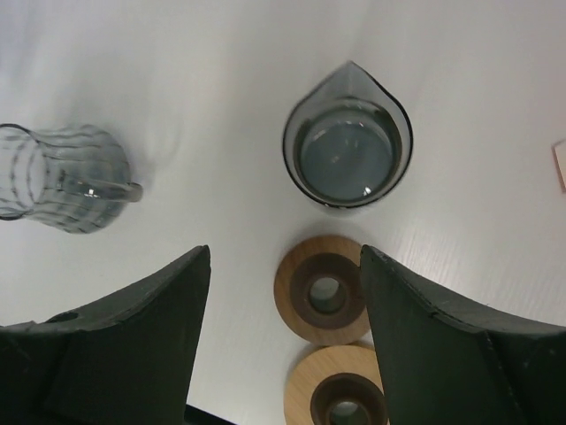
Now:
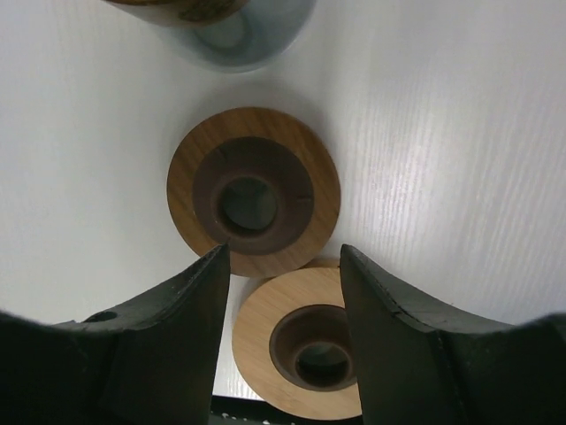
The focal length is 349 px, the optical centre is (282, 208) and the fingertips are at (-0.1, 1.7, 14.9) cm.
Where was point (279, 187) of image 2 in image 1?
[349, 286]
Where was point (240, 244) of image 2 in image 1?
[314, 318]
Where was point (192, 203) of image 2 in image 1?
[289, 286]
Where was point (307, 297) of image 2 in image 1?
[346, 365]
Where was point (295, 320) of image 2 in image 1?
[335, 382]
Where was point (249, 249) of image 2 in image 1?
[318, 323]
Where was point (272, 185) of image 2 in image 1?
[345, 284]
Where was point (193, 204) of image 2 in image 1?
[289, 286]
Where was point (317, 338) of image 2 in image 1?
[348, 399]
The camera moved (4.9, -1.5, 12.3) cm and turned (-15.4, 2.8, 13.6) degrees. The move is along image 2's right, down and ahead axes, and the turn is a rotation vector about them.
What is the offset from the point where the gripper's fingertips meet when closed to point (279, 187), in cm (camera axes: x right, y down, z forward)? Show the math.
In image 1: (349, 286)
Lens distortion: small
Corrected for the turn = (349, 286) rotated by (15.4, -2.8, -13.6) degrees = (336, 176)
Disparity in x = 336 − 279 = 57 px
Pixels from centre = 336 − 282 = 54 px
Depth = (focal length × move right − pixels from centre × move ahead) ÷ disparity = (349 × 4.9 − 54 × 12.3) ÷ 57 = (1710.1 − 664.2) ÷ 57 = 1045.9 ÷ 57 = 18.3 cm
Right of the camera = (x − centre x) × depth ÷ focal length = (279 − 282) × 18.3 ÷ 349 = -0.2 cm
Down from the camera = (y − centre y) × depth ÷ focal length = (187 − 208) × 18.3 ÷ 349 = -1.1 cm
Offset = (right, down, depth) − fingertips = (-0.2, -1.1, 18.3) − (-0.1, 1.7, 14.9) = (-0.1, -2.8, 3.4) cm
Would the fingertips close on that exact spot? no
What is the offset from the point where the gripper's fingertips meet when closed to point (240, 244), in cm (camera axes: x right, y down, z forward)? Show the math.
In image 1: (314, 318)
Lens distortion: small
Corrected for the turn = (314, 318) rotated by (15.4, -2.8, -13.6) degrees = (309, 213)
Disparity in x = 309 − 240 = 69 px
Pixels from centre = 309 − 282 = 27 px
Depth = (focal length × move right − pixels from centre × move ahead) ÷ disparity = (349 × 4.9 − 27 × 12.3) ÷ 69 = (1710.1 − 332.1) ÷ 69 = 1378 ÷ 69 = 20.0 cm
Right of the camera = (x − centre x) × depth ÷ focal length = (240 − 282) × 20.0 ÷ 349 = -2.4 cm
Down from the camera = (y − centre y) × depth ÷ focal length = (244 − 208) × 20.0 ÷ 349 = 2.1 cm
Offset = (right, down, depth) − fingertips = (-2.4, 2.1, 20.0) − (-0.1, 1.7, 14.9) = (-2.3, 0.4, 5.1) cm
Would the fingertips close on that exact spot? no
